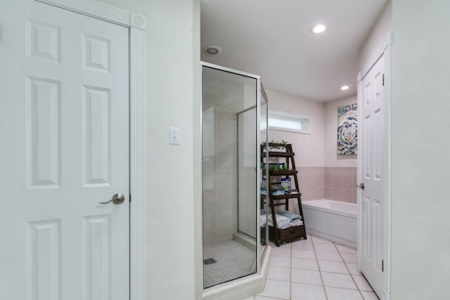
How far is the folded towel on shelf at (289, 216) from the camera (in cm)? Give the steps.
Endpoints: (277, 212), (302, 220)
Actual span ≈ 40.1 cm
Span in pixels = √((302 - 277)² + (220 - 212)²) = 26 px
Focal length ≈ 210 px
Depth = focal length × actual span / span in pixels = 210 × 40.1 / 26 = 323.9 cm
